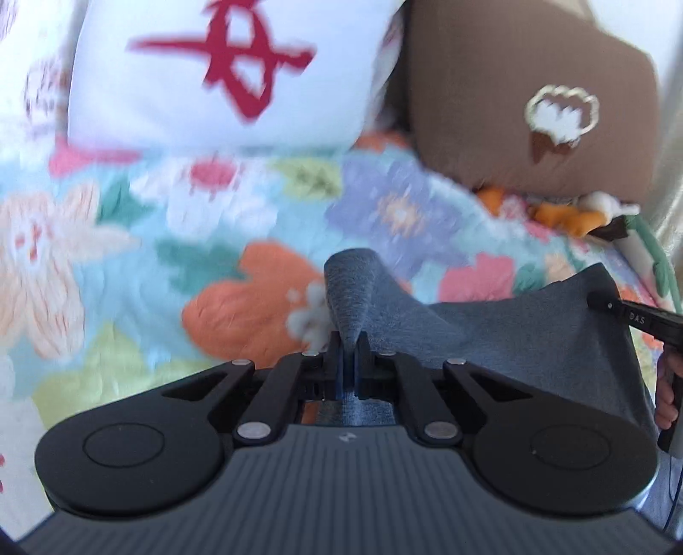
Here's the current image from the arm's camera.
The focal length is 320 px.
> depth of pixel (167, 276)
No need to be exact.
17 cm.
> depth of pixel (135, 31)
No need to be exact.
18 cm.
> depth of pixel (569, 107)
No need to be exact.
33 cm.
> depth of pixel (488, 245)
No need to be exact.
31 cm.
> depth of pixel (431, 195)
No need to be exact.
33 cm.
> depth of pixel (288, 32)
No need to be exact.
23 cm.
